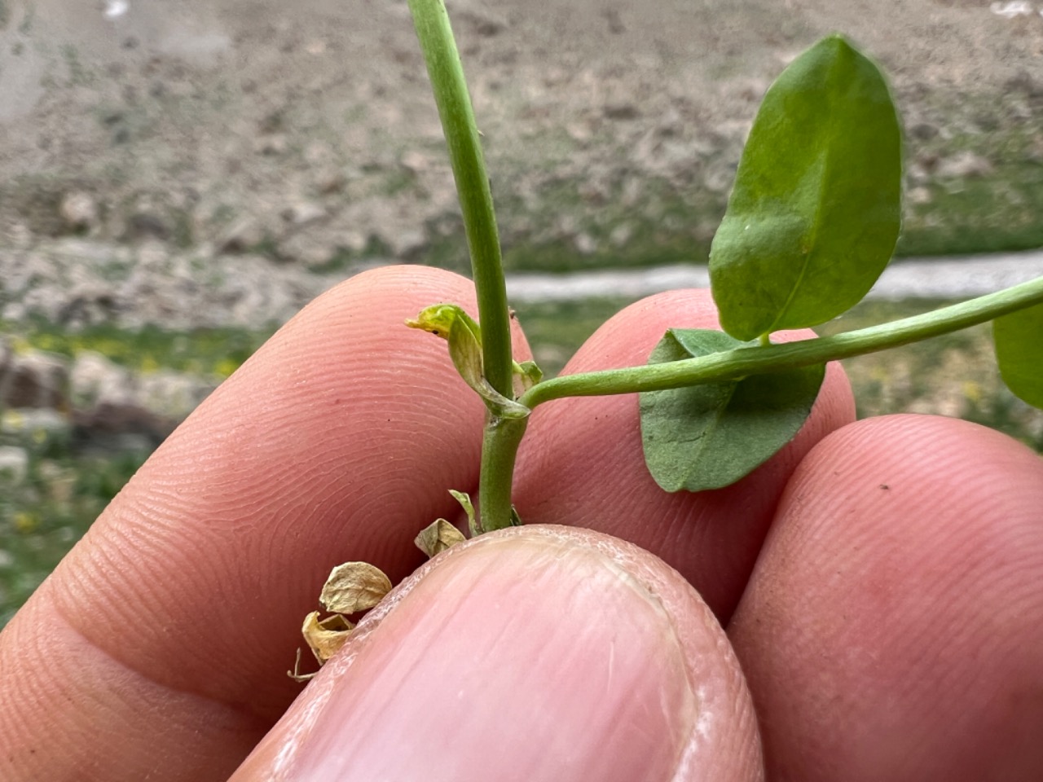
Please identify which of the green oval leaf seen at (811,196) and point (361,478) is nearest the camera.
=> The green oval leaf seen at (811,196).
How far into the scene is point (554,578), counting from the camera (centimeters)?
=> Roughly 7.2 centimeters from the viewpoint.
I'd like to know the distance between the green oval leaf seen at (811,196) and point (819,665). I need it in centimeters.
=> Approximately 2.7 centimeters.
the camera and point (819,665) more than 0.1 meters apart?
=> nope
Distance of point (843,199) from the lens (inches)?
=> I'd estimate 2.7 inches.
